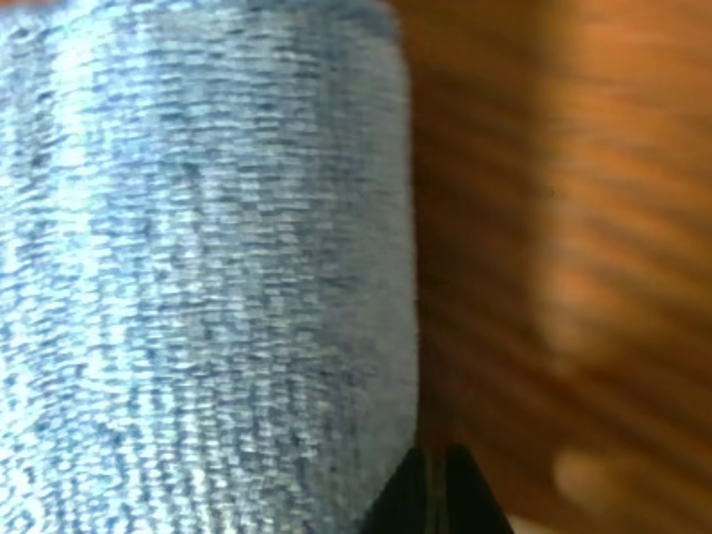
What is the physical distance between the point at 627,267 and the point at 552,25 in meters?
0.04

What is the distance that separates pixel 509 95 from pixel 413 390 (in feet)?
0.16

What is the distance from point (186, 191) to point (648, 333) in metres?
0.07

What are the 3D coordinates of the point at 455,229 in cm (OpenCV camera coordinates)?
(1.7, -0.6, 9.4)

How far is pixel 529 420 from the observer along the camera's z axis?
0.09 metres

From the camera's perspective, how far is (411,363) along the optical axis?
89 mm

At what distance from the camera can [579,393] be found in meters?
0.09

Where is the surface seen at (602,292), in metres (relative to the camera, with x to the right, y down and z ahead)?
(0.038, 0.004, 0.084)

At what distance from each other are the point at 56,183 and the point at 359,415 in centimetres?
5.1

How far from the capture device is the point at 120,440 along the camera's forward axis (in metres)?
0.08

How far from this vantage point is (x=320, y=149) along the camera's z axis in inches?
3.12

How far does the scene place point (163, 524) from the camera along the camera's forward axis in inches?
3.13

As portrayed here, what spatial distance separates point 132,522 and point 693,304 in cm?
8.3

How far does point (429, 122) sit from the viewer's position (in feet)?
0.31

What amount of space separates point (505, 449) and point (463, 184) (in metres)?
0.04

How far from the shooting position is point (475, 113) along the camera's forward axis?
0.09 meters

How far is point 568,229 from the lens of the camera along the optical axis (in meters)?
0.09

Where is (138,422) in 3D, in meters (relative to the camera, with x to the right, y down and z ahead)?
(-0.028, 0.020, 0.079)
